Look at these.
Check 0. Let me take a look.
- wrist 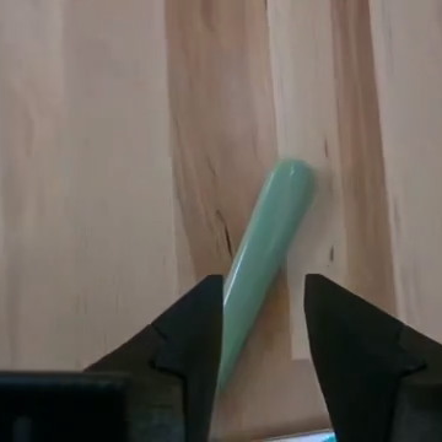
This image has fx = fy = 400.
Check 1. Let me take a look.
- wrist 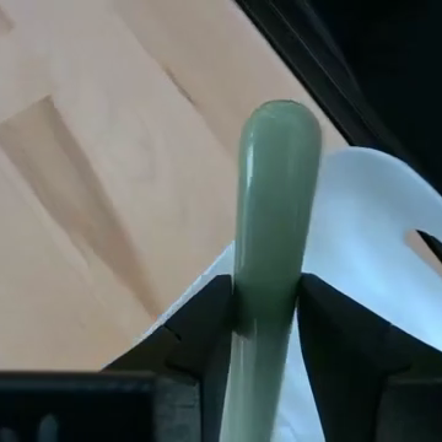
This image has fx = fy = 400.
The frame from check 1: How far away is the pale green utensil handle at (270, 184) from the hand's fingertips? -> roughly 0.038 m
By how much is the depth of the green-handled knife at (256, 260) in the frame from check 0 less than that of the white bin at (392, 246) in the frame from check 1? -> 0.028 m
